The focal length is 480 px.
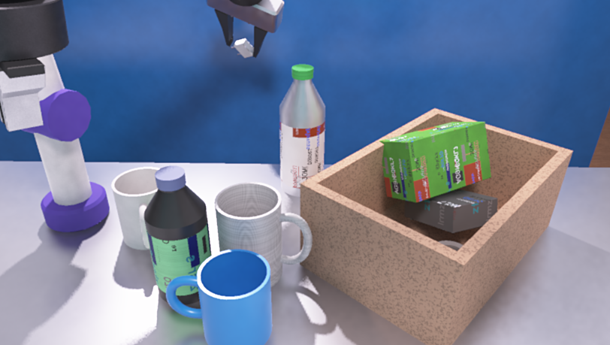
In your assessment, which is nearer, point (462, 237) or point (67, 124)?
point (67, 124)

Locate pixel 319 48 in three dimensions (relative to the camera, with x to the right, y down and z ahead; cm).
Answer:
(3.2, -27.1, 105.5)

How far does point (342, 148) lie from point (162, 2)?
0.52 m

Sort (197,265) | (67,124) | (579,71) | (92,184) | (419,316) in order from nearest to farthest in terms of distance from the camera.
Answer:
(419,316) < (197,265) < (67,124) < (92,184) < (579,71)

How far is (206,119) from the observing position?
1143 mm

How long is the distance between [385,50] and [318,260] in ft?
2.06

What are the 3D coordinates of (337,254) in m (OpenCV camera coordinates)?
(0.037, 0.093, 0.548)

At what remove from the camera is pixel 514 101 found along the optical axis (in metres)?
1.12

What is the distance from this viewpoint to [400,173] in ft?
2.02

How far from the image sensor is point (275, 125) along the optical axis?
114.9cm

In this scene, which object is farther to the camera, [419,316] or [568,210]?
[568,210]

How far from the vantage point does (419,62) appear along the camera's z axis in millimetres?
1070

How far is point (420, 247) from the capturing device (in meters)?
0.46

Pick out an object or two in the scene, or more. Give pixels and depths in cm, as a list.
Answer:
- box [435, 160]: 60.9 cm
- mug [230, 313]: 45.9 cm
- plug [243, 48]: 97.3 cm
- bottle [301, 131]: 68.5 cm

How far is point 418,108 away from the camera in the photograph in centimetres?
112.5

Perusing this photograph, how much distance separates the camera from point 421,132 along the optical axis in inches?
25.40

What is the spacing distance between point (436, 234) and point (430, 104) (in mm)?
532

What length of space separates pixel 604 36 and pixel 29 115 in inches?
44.39
